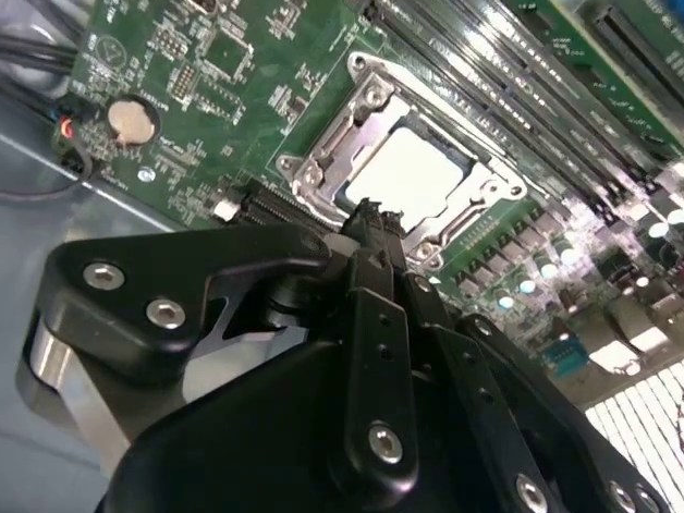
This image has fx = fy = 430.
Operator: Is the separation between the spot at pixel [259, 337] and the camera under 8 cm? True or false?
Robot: False
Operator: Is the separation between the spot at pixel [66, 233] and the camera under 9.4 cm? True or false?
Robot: False
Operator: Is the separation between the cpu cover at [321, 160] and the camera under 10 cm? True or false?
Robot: False
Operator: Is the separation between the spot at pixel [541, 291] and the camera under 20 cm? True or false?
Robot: False
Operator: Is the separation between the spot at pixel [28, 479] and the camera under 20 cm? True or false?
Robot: True
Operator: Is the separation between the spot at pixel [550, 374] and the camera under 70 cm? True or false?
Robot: True
